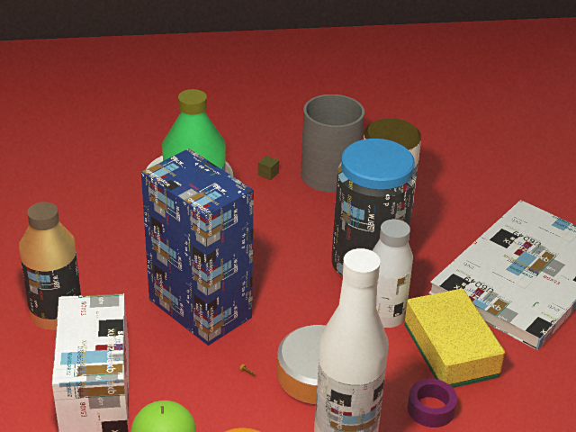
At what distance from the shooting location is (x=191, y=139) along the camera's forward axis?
1.155 m

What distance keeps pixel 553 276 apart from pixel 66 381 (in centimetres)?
55.4

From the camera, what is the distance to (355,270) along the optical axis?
2.914 feet

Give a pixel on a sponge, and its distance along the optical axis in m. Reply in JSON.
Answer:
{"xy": [454, 338], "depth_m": 1.106}

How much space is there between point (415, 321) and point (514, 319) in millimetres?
111

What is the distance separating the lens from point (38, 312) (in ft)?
3.744

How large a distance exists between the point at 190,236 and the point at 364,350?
0.770 ft

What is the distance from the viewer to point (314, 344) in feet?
3.600

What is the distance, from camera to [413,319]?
1143 millimetres

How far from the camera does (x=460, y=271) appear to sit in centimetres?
122.1

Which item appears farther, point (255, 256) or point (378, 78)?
point (378, 78)

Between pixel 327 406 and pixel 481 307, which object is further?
pixel 481 307

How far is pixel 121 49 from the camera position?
1.628 meters

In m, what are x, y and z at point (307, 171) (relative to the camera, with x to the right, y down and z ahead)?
(0.024, -0.055, 1.359)

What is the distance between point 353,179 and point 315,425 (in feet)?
0.883

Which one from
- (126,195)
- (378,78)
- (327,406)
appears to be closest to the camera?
(327,406)

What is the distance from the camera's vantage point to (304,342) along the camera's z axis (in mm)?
1099

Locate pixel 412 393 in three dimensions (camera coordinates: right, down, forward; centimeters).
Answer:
(12.2, 17.4, 107.0)
